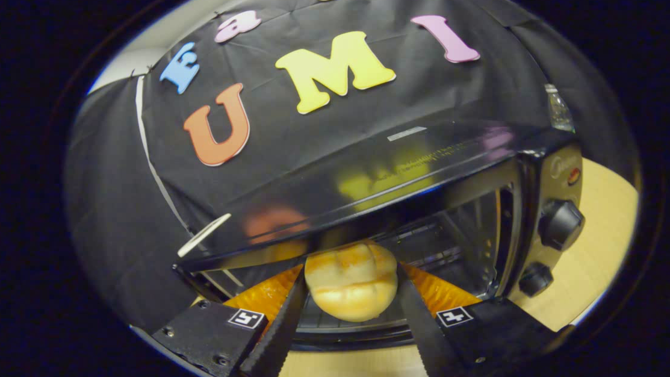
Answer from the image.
* **which farther point (x=257, y=148) vs the round golden bun at (x=351, y=280):** point (x=257, y=148)
* **depth of point (x=286, y=317):** 78 millimetres
* **depth reading for point (x=378, y=272):** 110 millimetres
* **straight-line distance point (x=257, y=148) to the round golden bun at (x=351, y=280):** 603 millimetres
* **more distant: point (x=252, y=168) or point (x=434, y=117):** point (x=252, y=168)
* **viewer distance to point (x=270, y=150):** 598 millimetres
* **point (x=451, y=82) depth value:** 457 millimetres
